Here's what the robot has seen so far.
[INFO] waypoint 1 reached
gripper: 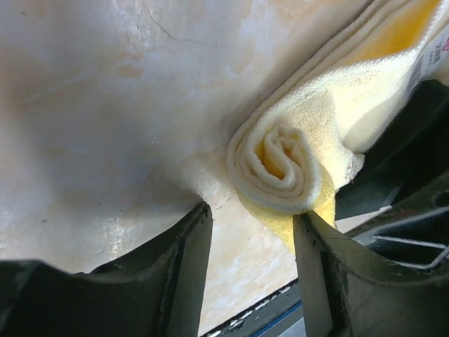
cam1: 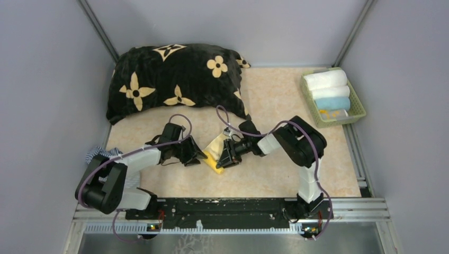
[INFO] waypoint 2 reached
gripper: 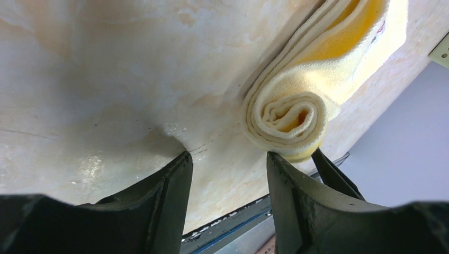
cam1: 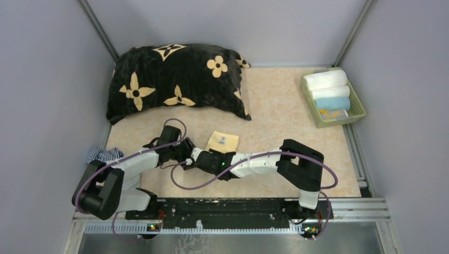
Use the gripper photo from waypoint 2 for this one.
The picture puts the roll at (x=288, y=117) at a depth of 14 centimeters.
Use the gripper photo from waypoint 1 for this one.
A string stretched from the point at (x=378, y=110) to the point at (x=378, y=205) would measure 8 centimeters.
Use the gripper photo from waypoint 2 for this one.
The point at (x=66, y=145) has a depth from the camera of 9 centimeters.
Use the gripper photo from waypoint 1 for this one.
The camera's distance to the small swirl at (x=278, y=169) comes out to 13 centimeters.
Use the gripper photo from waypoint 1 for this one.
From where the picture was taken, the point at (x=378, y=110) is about 17 centimeters away.
